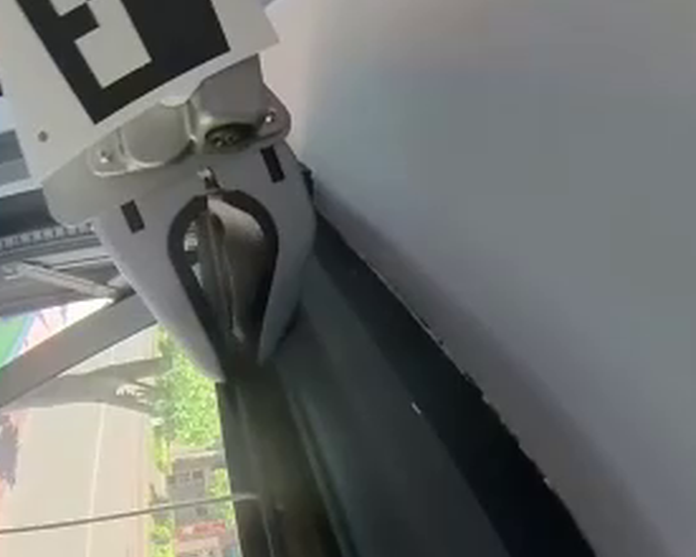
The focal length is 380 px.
deeper of point (107, 107) and point (241, 302): point (241, 302)
greater camera distance (point (229, 201), point (64, 188)): point (229, 201)
point (117, 254)/point (272, 183) farther from lens: point (272, 183)
line length point (272, 183) to point (241, 302) (mm): 56
point (279, 117) camera range (mm): 158
